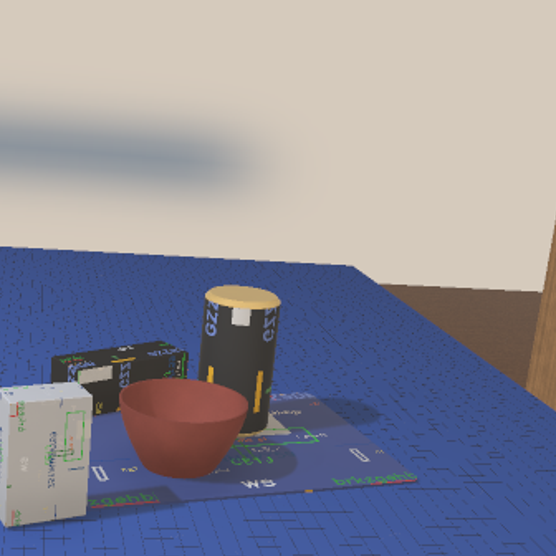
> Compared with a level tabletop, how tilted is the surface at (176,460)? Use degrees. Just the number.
64
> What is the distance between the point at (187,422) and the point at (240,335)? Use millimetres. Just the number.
123
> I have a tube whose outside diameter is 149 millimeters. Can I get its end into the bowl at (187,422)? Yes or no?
no
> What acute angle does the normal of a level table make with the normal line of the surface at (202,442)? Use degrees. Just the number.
72
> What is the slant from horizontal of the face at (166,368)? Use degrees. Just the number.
90
